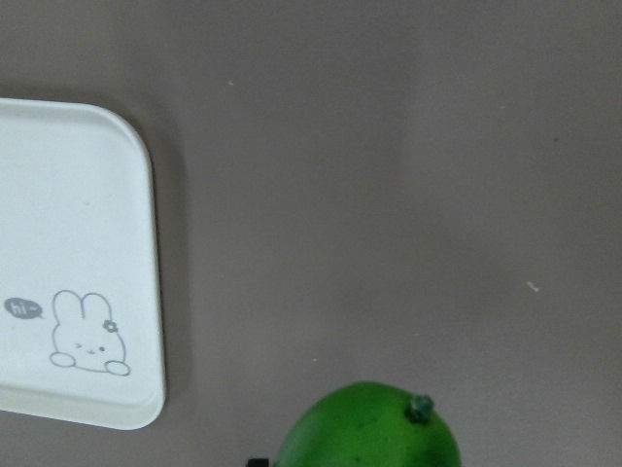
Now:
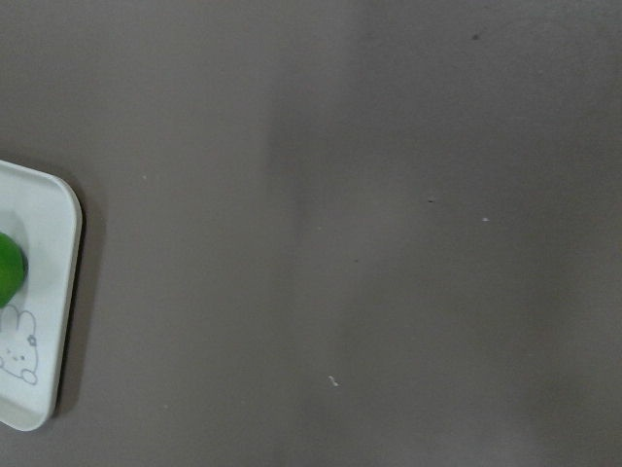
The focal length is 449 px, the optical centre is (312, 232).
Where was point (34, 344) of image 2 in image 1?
[115, 330]
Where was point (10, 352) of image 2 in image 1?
[81, 346]
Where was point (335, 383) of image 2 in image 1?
[534, 285]
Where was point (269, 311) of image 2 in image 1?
[441, 222]
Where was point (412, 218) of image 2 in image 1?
out of view
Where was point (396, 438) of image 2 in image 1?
[610, 326]
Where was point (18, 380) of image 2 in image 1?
[104, 376]
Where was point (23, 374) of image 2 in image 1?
[109, 366]
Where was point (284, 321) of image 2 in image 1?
[462, 229]
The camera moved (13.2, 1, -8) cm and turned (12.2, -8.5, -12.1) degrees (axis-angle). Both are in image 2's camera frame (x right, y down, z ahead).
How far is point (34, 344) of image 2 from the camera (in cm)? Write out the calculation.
Match in image 1: (115, 330)
Lens distortion: small
Without the rotation = (115, 330) rotated by (-12.2, 8.5, 12.1) degrees = (155, 389)
Shift in x = 155 - 34 = 121 px
Pixels from centre = 155 - 312 = -157 px
Depth = (focal length * move right - pixels from centre * move ahead) / shift = (449 * 13.2 - (-157) * (-8)) / 121 = (5926.8 - 1256) / 121 = 4670.8 / 121 = 38.6 cm
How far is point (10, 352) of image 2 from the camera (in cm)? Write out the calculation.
Match in image 1: (81, 346)
Lens distortion: small
Without the rotation = (81, 346) rotated by (-12.2, 8.5, 12.1) degrees = (119, 397)
Shift in x = 119 - 10 = 109 px
Pixels from centre = 119 - 312 = -193 px
Depth = (focal length * move right - pixels from centre * move ahead) / shift = (449 * 13.2 - (-193) * (-8)) / 109 = (5926.8 - 1544) / 109 = 4382.8 / 109 = 40.2 cm
